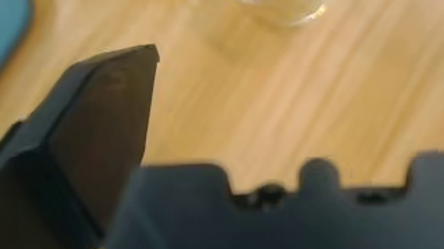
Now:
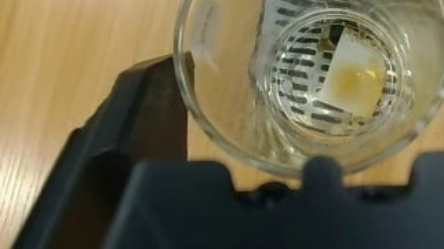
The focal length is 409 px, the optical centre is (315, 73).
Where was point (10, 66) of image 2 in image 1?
out of view
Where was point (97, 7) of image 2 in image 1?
out of view
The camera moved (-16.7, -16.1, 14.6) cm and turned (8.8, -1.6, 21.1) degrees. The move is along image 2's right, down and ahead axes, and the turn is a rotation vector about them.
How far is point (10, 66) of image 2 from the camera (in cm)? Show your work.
Same point in image 1: out of view, so can't triangulate
Depth by eye ≈ 25.6 cm
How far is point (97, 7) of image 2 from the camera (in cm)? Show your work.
Same point in image 1: out of view, so can't triangulate
Depth by eye ≈ 25.0 cm
